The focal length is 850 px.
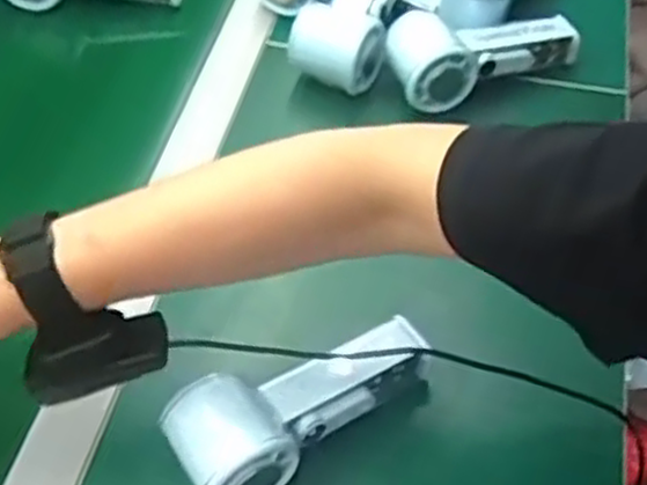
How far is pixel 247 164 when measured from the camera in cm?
40.1

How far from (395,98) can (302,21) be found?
0.307ft

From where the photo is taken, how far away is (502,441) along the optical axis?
0.510 m

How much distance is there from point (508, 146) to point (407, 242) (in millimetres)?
69

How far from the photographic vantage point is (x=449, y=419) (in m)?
0.510

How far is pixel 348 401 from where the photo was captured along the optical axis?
0.470 meters

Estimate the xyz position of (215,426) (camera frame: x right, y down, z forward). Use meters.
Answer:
(-0.055, 0.096, 0.442)

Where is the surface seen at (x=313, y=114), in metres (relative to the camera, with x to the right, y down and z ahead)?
(-0.007, -0.102, 0.686)

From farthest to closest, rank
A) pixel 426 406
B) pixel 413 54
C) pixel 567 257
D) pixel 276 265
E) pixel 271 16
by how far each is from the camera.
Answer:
1. pixel 271 16
2. pixel 413 54
3. pixel 426 406
4. pixel 276 265
5. pixel 567 257

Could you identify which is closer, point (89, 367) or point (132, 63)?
point (89, 367)

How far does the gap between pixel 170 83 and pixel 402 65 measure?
26.2cm

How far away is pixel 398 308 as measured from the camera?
0.536 meters

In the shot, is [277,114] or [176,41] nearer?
[277,114]

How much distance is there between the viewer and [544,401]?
0.501 metres

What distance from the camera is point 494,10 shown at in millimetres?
681

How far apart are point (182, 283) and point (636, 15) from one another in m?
0.986

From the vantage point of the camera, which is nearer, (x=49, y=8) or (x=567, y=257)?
(x=567, y=257)

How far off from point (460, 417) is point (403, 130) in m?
0.197

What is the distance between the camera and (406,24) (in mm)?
646

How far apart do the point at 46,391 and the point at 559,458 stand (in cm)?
29.7

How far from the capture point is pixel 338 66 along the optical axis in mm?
663

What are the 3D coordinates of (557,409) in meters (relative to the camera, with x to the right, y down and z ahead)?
(0.141, 0.100, 0.499)

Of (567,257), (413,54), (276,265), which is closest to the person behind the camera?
(567,257)
